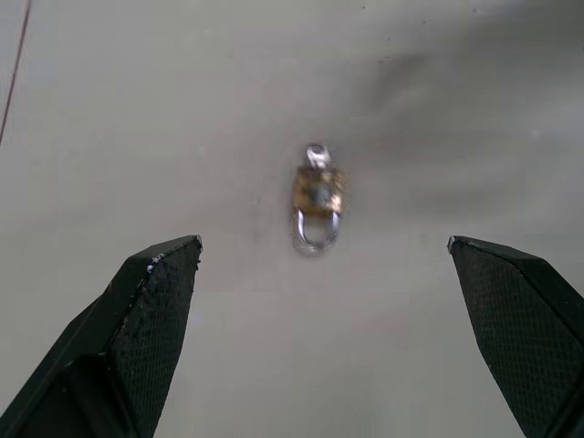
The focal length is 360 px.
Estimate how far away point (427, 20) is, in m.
0.21
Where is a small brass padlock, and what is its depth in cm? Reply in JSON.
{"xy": [317, 200], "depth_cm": 16.9}
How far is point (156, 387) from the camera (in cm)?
7.1
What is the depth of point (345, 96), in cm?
19.0
